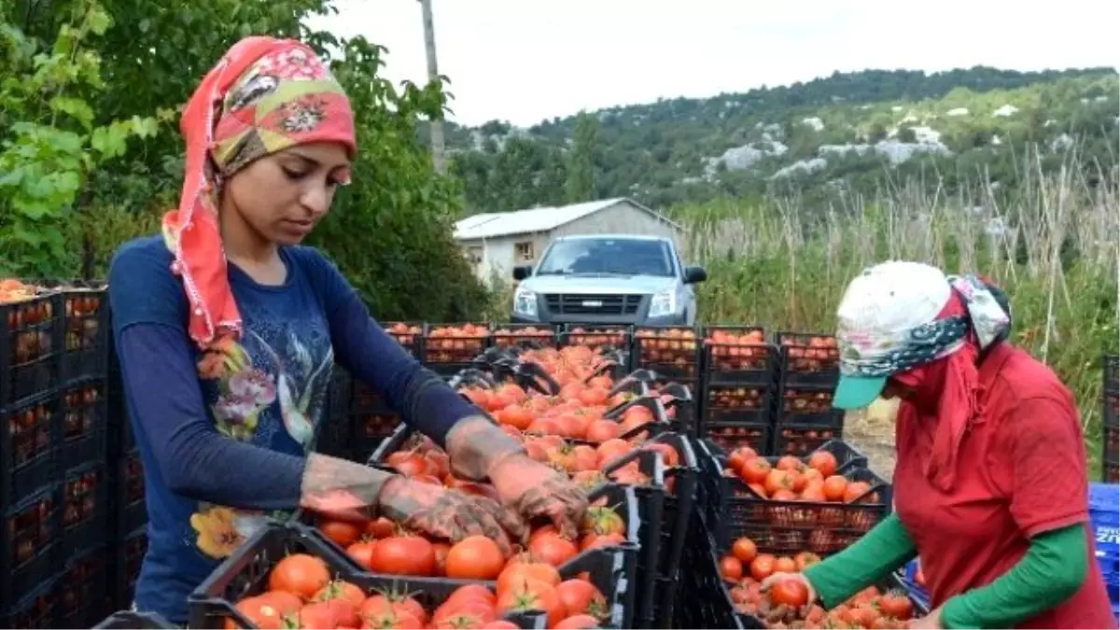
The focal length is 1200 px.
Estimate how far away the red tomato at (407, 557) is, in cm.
211.5
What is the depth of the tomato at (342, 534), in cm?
221.5
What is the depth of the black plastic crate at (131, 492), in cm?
492.2
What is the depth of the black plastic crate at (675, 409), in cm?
497.3
